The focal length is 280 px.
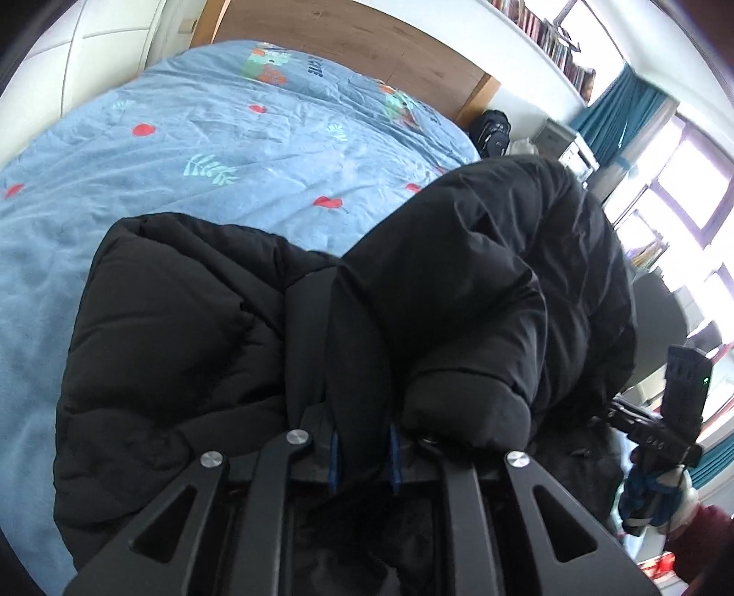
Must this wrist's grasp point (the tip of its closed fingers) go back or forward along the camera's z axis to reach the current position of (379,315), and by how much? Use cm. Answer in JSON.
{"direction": "back", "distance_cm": 3.6}

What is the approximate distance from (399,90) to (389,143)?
2.528 ft

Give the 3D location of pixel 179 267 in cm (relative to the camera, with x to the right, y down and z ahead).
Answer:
(-9.2, -2.0, 11.8)

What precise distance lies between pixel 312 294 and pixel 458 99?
160.9 cm

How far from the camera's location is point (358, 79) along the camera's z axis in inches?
34.54

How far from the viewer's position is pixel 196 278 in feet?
0.39

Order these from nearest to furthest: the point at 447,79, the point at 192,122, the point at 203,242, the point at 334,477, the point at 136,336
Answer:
the point at 334,477 < the point at 136,336 < the point at 203,242 < the point at 192,122 < the point at 447,79

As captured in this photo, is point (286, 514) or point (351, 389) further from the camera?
point (351, 389)

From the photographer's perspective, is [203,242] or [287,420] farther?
[203,242]

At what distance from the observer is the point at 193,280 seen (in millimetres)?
118

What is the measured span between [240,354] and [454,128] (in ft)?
4.47

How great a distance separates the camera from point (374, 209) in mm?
404

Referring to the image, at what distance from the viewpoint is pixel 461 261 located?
89mm

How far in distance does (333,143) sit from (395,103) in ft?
2.03

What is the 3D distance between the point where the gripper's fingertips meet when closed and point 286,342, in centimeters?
4.1

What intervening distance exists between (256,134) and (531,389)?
1.747 ft

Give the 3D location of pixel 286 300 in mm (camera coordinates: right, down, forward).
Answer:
(-41, -4, 147)

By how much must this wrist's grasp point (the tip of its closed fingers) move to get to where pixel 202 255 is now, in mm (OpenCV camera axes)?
(-87, -63, 3)

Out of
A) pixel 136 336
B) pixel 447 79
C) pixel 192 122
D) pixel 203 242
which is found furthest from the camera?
pixel 447 79

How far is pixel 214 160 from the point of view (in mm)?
311

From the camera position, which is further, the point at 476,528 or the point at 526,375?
the point at 526,375

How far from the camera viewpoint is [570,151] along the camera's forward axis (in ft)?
3.88

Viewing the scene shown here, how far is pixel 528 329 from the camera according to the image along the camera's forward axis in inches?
3.43

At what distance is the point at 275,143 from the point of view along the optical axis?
40.6cm

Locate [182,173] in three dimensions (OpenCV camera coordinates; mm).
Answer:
(-226, -168, 270)

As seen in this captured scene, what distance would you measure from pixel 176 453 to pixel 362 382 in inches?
3.18

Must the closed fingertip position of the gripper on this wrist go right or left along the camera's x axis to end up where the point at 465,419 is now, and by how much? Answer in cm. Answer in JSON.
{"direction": "right", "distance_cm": 3.0}
